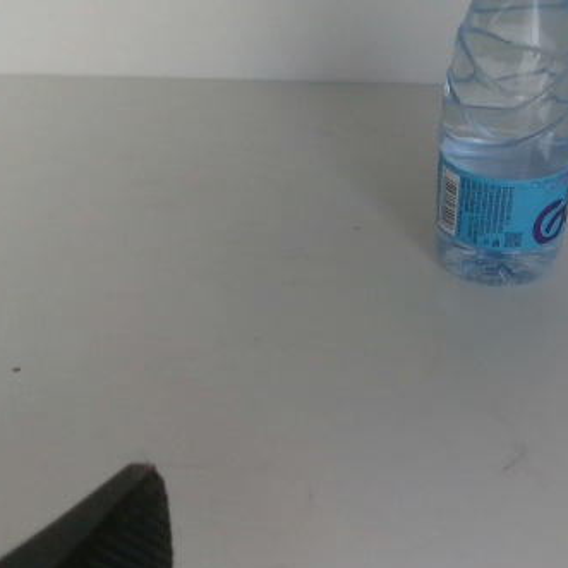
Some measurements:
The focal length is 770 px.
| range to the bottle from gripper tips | 25.2 cm. |
